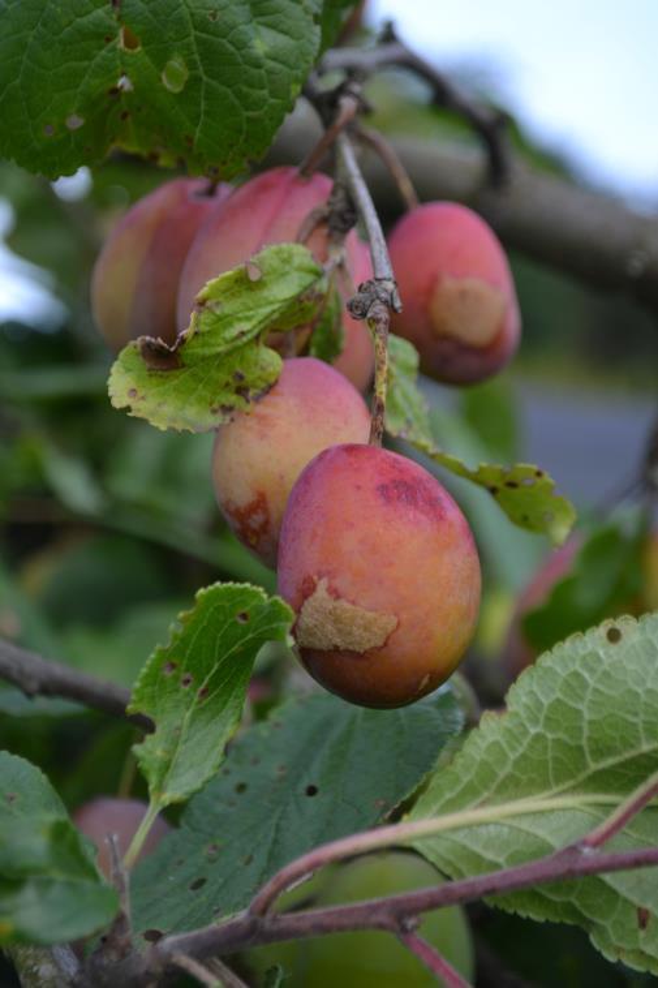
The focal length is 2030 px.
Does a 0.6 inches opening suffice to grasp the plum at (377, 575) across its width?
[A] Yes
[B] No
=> B
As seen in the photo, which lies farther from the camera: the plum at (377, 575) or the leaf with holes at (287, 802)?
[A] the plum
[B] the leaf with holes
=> B
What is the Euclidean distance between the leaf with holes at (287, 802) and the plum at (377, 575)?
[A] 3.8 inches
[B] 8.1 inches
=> A
